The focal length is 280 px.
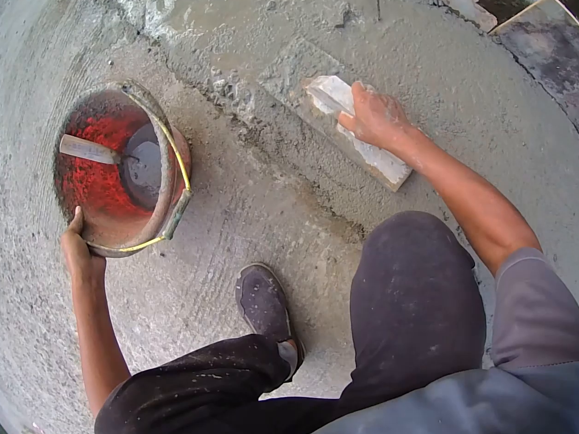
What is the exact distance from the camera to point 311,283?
0.580 m

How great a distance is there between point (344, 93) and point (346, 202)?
211 millimetres

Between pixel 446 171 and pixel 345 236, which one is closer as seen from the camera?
pixel 446 171

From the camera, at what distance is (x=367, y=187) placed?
1.751 feet

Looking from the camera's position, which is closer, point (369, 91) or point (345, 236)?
point (369, 91)

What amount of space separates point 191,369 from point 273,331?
247 millimetres

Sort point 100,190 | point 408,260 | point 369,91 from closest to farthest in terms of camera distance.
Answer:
point 408,260 < point 369,91 < point 100,190

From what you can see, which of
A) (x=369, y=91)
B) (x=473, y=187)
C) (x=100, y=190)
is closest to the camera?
(x=473, y=187)

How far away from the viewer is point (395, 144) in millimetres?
386

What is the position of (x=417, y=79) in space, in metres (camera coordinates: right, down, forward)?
(0.255, -0.281, 0.482)

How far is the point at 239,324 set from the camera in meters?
0.617

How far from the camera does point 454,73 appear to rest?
1.537 feet

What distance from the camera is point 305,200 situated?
0.546 meters

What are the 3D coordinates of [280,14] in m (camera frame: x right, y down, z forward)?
(-0.028, -0.414, 0.473)

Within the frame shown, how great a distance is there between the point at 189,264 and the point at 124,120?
33.9 centimetres

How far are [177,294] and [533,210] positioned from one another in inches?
34.88

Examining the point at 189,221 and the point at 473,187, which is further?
the point at 189,221

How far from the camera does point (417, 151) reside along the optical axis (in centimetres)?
37.1

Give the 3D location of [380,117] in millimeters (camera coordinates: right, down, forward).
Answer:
(136, -152, 395)

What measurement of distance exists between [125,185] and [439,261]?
0.617m

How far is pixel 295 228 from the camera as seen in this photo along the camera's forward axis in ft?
1.830

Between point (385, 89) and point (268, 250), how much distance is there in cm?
39.9

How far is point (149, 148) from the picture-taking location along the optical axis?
500 mm
